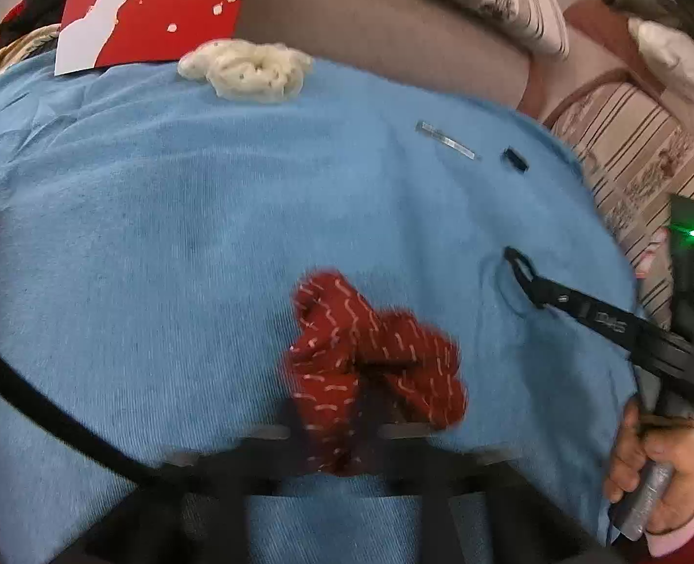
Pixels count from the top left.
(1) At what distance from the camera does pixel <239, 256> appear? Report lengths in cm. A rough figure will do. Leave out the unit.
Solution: 14
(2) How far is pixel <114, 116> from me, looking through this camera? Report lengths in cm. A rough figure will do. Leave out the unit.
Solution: 16
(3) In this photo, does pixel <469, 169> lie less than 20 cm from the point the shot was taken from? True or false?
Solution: false
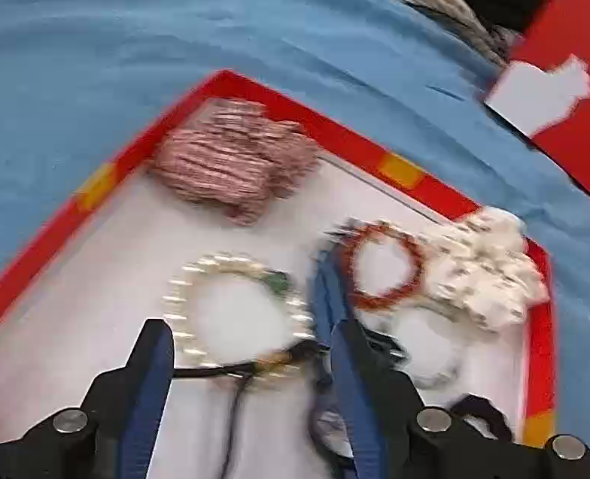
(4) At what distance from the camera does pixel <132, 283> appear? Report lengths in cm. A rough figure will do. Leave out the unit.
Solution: 20
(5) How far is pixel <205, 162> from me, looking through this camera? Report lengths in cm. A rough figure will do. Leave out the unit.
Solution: 23
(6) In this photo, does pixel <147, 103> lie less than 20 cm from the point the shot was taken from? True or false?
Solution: false
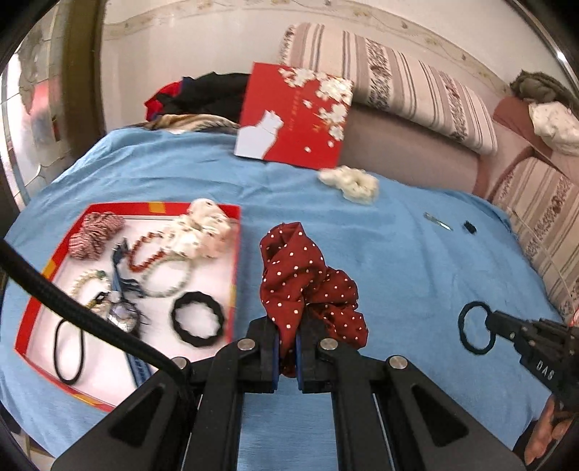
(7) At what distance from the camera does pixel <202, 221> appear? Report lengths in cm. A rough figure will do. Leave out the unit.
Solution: 25
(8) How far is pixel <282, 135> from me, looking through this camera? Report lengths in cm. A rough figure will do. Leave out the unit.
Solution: 46
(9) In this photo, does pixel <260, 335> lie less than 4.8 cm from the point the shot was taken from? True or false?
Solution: false
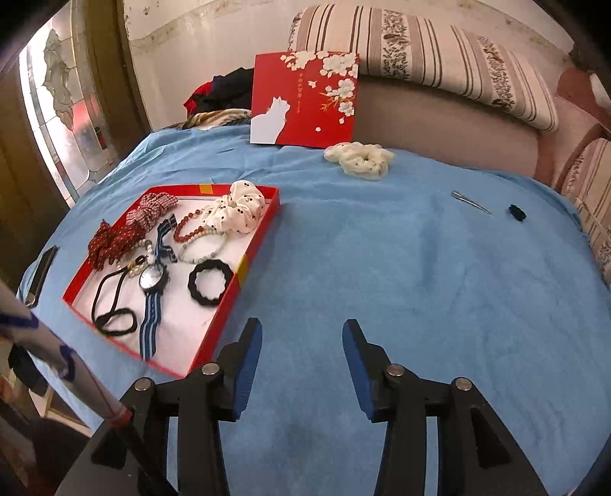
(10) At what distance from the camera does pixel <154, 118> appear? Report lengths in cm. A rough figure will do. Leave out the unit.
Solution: 88
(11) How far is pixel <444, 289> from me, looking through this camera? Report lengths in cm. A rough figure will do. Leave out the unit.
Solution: 23
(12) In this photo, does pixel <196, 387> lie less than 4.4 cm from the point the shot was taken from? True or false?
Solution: false
